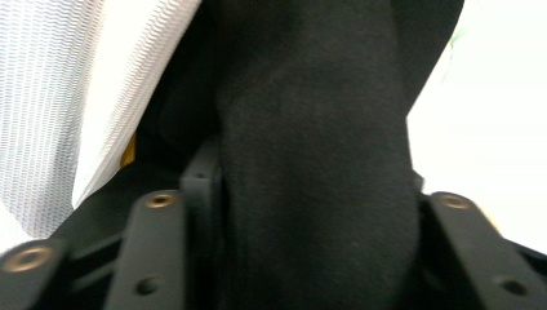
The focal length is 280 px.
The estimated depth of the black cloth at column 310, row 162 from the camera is 6.5 centimeters.
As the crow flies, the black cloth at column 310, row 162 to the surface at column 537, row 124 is 17.0 centimeters.
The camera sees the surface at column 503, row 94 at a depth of 16.0 centimeters.
